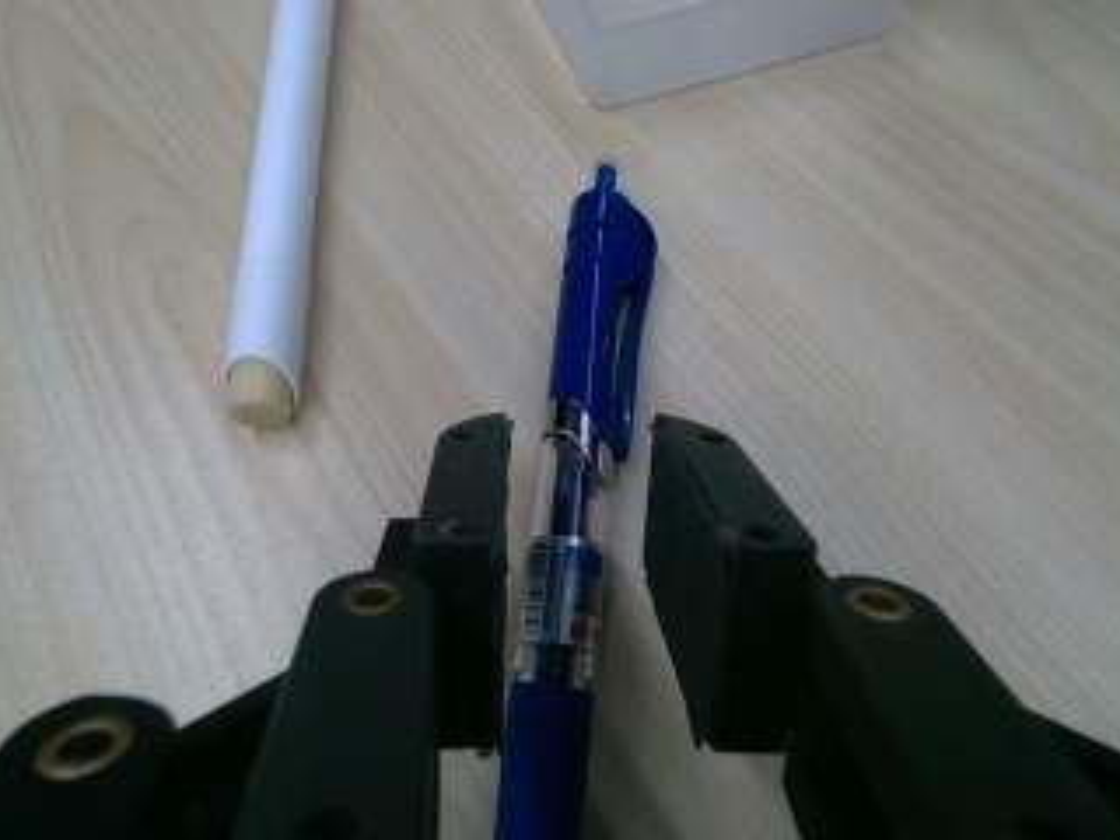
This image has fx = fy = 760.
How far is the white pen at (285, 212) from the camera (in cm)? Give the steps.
Physical size ~ 1.1 cm
Endpoints: (251, 209), (314, 215)
Size in pixels = sqrt((314 - 251)**2 + (215 - 209)**2) = 63 px
Depth = focal length * physical size / size in pixels = 760 * 1.1 / 63 = 13.3 cm
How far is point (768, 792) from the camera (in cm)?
10.4
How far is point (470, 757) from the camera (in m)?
0.09
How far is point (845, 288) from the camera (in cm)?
13.9
